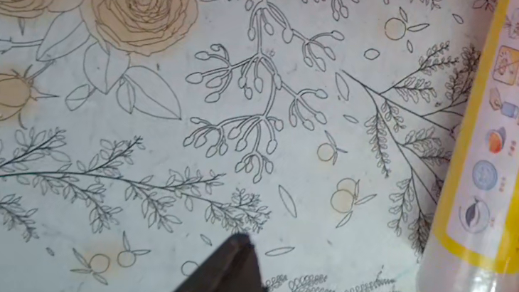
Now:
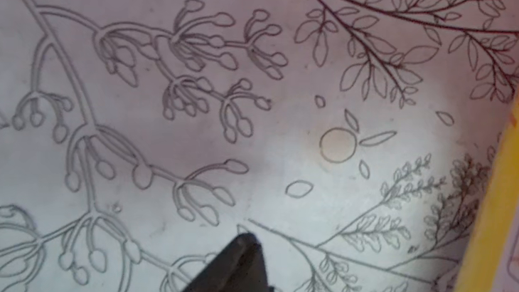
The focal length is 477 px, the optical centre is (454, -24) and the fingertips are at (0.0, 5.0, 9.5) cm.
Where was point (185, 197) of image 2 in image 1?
[308, 51]
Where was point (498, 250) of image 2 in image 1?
[487, 70]
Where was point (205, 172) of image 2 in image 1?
[320, 37]
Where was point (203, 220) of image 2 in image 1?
[317, 67]
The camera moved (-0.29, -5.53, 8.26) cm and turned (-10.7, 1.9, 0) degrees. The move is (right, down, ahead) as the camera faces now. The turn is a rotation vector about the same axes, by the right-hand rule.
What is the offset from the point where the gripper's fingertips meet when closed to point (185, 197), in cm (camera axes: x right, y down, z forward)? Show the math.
In image 1: (308, 51)
Lens distortion: small
With the camera's turn undone = (308, 51) rotated by (10.7, -1.9, 0) degrees = (292, -38)
Shift in y = -38 - 197 = -235 px
Pixels from centre = -38 - (-24) = -14 px
Depth = (focal length · move down - pixels from centre · move ahead) / shift = (477 · (-5.53) - (-14) · 8.26) / (-235) = (-2637.81 - (-115.64)) / (-235) = -2522.17 / (-235) = 10.7 cm
Right of the camera ≈ -6.0 cm
Down from the camera ≈ 4.6 cm
From the fingertips = (right, down, depth) - fingertips = (-6.0, 4.6, 10.7) - (0.0, 5.0, 9.5) = (-6.0, -0.4, 1.2) cm
Is that point where the fingertips would close? no
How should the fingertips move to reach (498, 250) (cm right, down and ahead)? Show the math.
In image 1: (487, 70)
Lens distortion: small
With the camera's turn undone = (487, 70) rotated by (10.7, -1.9, 0) degrees = (471, -20)
Shift in y = -20 - 250 = -270 px
Pixels from centre = -20 - (-24) = 4 px
Depth = (focal length · move down - pixels from centre · move ahead) / shift = (477 · (-5.53) - 4 · 8.26) / (-270) = (-2637.81 - 33.04) / (-270) = -2670.85 / (-270) = 9.9 cm
Right of the camera ≈ 0.9 cm
Down from the camera ≈ 5.3 cm
From the fingertips = (right, down, depth) - fingertips = (0.9, 5.3, 9.9) - (0.0, 5.0, 9.5) = (0.9, 0.3, 0.4) cm
Is that point where the fingertips would close? yes
